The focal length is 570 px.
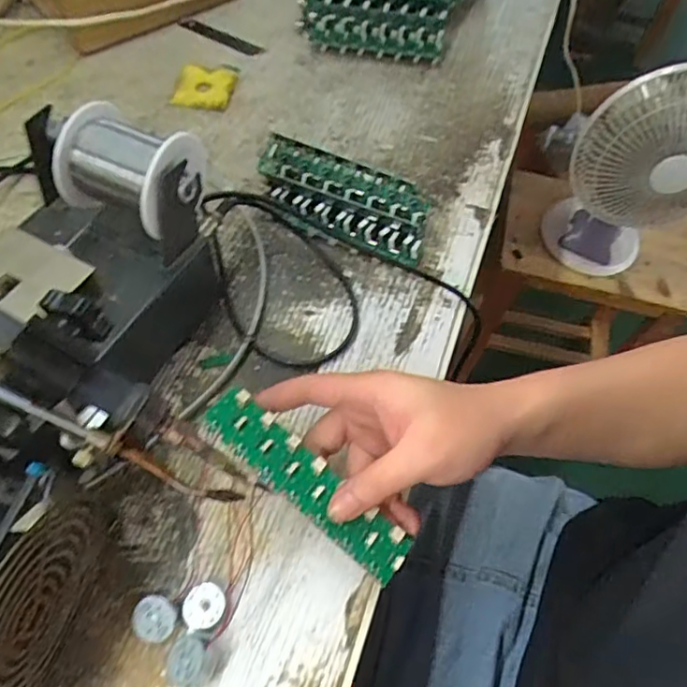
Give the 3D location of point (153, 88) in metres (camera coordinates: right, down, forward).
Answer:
(-0.183, -0.245, 0.546)

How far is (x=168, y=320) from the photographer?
1.327ft

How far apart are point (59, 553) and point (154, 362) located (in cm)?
15.7

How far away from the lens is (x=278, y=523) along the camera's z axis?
0.352 meters

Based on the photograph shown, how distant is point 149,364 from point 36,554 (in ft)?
0.548

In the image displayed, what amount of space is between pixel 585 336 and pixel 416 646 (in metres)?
0.834

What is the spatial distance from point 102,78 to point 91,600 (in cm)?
47.6

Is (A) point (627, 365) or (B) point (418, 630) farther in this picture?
(B) point (418, 630)

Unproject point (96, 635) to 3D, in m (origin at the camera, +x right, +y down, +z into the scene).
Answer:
(-0.137, 0.162, 0.315)

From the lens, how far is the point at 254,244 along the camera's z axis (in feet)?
1.505

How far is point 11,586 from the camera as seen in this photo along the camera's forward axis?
0.245 metres

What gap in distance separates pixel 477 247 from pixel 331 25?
0.294 m

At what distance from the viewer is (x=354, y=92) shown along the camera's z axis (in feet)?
1.806

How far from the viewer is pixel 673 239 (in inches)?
33.86

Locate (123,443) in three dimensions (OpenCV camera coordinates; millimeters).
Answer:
(-99, 45, 256)

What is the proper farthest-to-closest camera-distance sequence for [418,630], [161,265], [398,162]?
[398,162]
[418,630]
[161,265]

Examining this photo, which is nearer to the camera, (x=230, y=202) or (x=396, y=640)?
(x=230, y=202)

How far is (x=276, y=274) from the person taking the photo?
0.450 metres

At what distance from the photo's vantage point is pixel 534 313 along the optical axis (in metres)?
1.124

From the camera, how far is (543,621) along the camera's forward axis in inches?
17.88

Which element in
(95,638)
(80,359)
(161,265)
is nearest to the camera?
(80,359)

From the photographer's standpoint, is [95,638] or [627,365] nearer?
[95,638]

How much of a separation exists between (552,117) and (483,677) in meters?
1.076
